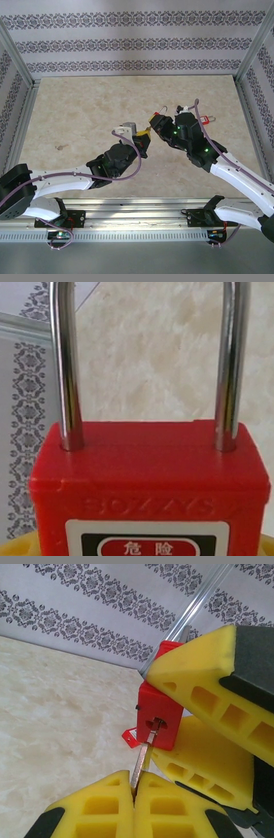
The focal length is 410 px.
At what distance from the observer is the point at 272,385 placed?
389 mm

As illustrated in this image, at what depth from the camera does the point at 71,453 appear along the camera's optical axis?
74mm

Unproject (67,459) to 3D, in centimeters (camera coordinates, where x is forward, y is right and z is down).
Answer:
(7.3, -1.2, 0.7)

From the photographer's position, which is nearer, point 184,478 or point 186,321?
point 184,478

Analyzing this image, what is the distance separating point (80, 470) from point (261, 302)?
390 millimetres

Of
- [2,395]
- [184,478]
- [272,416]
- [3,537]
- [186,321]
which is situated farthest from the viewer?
[2,395]

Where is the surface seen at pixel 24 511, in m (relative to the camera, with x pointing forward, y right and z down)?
(0.766, -0.213, 0.174)

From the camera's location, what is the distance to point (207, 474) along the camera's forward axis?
0.068 meters

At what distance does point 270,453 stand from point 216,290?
204mm

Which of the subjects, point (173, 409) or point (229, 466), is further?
point (173, 409)

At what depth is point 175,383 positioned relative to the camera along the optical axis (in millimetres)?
522

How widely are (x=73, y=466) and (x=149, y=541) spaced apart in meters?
0.019

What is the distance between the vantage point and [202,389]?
1.566 feet

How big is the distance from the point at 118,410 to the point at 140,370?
0.081 metres

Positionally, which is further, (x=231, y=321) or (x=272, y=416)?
(x=272, y=416)

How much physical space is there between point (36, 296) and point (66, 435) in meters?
0.781

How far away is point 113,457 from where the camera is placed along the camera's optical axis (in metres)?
0.073

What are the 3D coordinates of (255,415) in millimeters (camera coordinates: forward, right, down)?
(403, 117, -4)

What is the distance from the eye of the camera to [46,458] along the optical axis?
73 millimetres

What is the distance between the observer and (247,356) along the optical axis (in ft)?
1.377

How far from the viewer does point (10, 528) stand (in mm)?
743

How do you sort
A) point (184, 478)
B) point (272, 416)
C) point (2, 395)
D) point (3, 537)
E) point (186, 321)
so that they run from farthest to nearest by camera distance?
1. point (2, 395)
2. point (3, 537)
3. point (186, 321)
4. point (272, 416)
5. point (184, 478)

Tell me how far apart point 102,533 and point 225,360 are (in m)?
0.037
